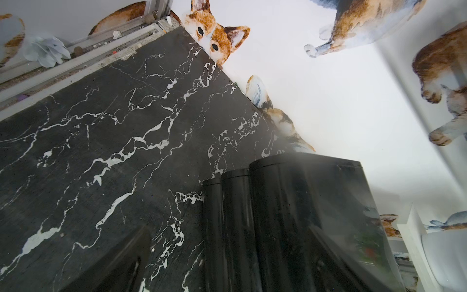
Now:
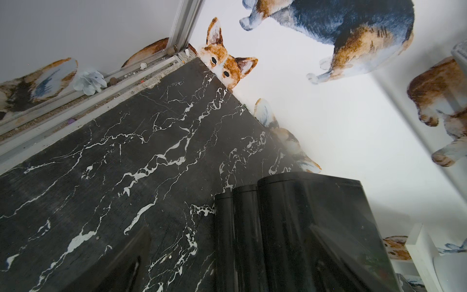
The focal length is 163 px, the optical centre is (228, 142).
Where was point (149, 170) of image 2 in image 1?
[126, 155]
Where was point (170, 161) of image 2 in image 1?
[151, 144]
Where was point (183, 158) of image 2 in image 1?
[166, 141]
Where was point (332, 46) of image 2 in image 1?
[334, 11]
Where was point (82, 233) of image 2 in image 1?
[41, 231]
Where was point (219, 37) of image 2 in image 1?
[205, 2]
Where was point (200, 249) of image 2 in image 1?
[187, 239]
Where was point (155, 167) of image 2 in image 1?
[132, 151]
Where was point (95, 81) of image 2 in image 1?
[54, 50]
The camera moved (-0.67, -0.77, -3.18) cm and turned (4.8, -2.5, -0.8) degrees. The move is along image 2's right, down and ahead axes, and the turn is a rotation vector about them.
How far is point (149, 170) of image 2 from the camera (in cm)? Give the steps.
In image 1: (126, 155)
Lens distortion: small
Without the rotation = (126, 155) rotated by (-4.8, 2.5, 0.8) degrees = (134, 167)
Shift in x = 134 - 149 = -15 px
Pixels from centre = 134 - 228 = -94 px
Depth = (focal length * move right - pixels from centre * move ahead) / shift = (163 * (-0.67) - (-94) * (-3.18)) / (-15) = (-109.21 - 298.92) / (-15) = -408.13 / (-15) = 27.2 cm
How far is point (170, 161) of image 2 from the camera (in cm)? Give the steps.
In image 1: (151, 144)
Lens distortion: small
Without the rotation = (151, 144) rotated by (-4.8, 2.5, 0.8) degrees = (159, 157)
Shift in x = 159 - 170 = -11 px
Pixels from centre = 159 - 228 = -69 px
Depth = (focal length * move right - pixels from centre * move ahead) / shift = (163 * (-0.67) - (-69) * (-3.18)) / (-11) = (-109.21 - 219.42) / (-11) = -328.63 / (-11) = 29.9 cm
